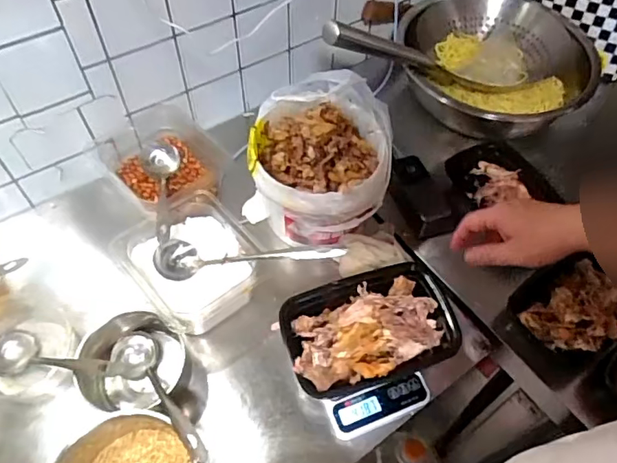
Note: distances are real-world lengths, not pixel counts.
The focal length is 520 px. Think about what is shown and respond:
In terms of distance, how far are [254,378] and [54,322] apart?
29.2 cm

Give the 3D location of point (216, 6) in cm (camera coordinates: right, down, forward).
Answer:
(-13.3, -33.0, 79.8)

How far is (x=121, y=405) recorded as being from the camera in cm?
66.8

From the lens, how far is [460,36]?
1.05 meters

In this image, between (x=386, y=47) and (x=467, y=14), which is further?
(x=467, y=14)

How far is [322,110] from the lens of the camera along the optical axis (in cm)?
73.9

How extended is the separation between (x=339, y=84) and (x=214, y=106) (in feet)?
0.88

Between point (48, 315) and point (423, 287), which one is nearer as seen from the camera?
point (423, 287)

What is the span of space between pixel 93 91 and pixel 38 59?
0.283 feet

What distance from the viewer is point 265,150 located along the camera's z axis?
0.76 m

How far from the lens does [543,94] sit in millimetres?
965

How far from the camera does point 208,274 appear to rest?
723mm

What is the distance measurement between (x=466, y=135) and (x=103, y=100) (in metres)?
0.61

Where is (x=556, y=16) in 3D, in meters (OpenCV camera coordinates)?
(0.488, -0.418, 1.005)

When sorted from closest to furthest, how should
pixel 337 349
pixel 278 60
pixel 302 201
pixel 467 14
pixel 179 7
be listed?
pixel 337 349 → pixel 302 201 → pixel 179 7 → pixel 278 60 → pixel 467 14

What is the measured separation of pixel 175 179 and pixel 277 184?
0.23 meters

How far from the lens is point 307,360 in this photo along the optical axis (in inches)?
23.88

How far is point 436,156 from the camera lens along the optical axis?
1.12 m

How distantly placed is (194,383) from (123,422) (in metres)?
0.14

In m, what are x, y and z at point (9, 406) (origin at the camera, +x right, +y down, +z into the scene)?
(-0.387, 0.230, 0.687)

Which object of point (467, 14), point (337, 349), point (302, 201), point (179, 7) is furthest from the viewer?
point (467, 14)

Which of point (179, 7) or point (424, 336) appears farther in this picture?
point (179, 7)

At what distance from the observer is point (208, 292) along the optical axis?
0.72 metres
